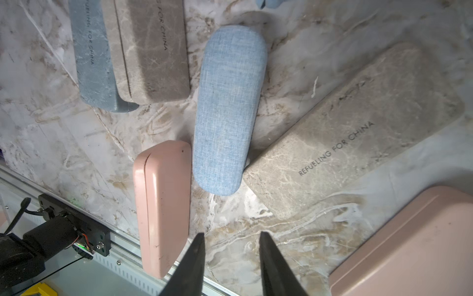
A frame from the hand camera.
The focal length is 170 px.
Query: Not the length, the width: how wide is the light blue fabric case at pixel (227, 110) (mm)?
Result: Probably around 58mm.
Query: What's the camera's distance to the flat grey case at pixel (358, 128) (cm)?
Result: Depth: 13.0cm.
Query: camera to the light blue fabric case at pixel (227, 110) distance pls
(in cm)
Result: Maybe 15.2cm.
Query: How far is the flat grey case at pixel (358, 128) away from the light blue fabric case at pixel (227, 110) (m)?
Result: About 0.107m, straight-line.
